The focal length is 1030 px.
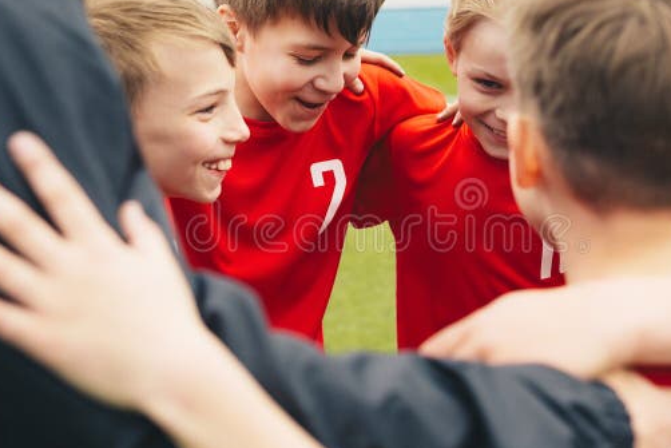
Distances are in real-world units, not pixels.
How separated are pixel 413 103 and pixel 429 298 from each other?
57cm

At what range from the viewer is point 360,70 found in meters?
2.93

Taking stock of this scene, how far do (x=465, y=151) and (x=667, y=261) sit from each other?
1406 millimetres

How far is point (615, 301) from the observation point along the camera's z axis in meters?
1.25

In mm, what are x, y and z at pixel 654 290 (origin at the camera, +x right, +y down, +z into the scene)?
(397, 83, 1264)

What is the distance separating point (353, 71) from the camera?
9.20ft

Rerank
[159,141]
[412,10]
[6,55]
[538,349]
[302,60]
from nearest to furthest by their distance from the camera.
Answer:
[6,55] → [538,349] → [159,141] → [302,60] → [412,10]

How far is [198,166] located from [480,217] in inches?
30.7

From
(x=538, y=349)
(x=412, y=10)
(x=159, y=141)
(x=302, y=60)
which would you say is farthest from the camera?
(x=412, y=10)

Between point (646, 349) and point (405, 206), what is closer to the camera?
point (646, 349)

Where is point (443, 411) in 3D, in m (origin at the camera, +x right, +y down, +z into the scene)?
(0.12, 0.20, 1.10)

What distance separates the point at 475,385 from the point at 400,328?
1.82 meters

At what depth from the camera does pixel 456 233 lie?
2689 millimetres

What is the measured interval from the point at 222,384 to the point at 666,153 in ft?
2.12

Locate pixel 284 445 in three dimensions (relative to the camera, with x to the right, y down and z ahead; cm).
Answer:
(-5, 22, 101)

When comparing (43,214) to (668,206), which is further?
(668,206)

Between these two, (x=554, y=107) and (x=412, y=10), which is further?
(x=412, y=10)

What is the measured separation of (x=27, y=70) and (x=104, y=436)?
37cm

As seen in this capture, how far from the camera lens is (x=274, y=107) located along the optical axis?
8.83 feet

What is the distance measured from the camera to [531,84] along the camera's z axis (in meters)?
1.35

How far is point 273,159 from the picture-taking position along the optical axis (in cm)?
272

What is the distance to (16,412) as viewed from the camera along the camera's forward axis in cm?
112

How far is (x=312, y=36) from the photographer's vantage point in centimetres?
272
